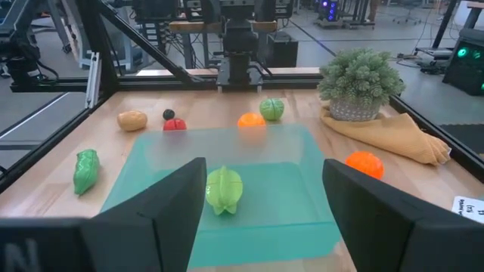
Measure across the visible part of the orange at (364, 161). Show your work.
Real span: about 4.8 cm
Opposite edges: (351, 155), (383, 170)
Span in pixels = sqrt((383 - 351)^2 + (170 - 155)^2) = 35 px
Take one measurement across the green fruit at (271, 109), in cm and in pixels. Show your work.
Real span: about 5.0 cm
Opposite edges: (259, 109), (283, 109)
Span in pixels = 283 - 259 = 24 px
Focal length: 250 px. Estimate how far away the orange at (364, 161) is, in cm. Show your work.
Distance from the camera = focal length * real span / span in pixels = 250 * 4.8 / 35 = 34.3 cm
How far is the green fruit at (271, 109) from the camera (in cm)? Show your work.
Distance from the camera = focal length * real span / span in pixels = 250 * 5.0 / 24 = 52.1 cm
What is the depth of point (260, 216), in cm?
31.9
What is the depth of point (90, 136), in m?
0.487
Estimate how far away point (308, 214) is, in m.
0.320
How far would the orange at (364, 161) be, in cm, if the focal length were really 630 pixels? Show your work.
Distance from the camera = focal length * real span / span in pixels = 630 * 4.8 / 35 = 86.4 cm
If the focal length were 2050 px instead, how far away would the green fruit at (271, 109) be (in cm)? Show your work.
Distance from the camera = focal length * real span / span in pixels = 2050 * 5.0 / 24 = 427.1 cm
